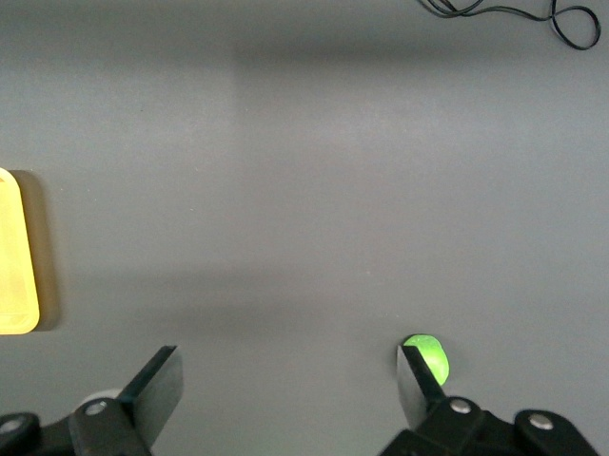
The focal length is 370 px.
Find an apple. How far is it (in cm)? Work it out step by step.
Position in the image: (432, 353)
Opposite edges: (414, 335), (448, 374)
Apparent span = √((448 - 414)² + (374 - 335)²) = 52 px
Actual span ≈ 7.4 cm
Distance = focal length · actual span / apparent span = 370 · 7.4 / 52 = 52.7 cm
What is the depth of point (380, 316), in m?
0.589
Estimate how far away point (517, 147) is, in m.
0.542
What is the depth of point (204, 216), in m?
0.570
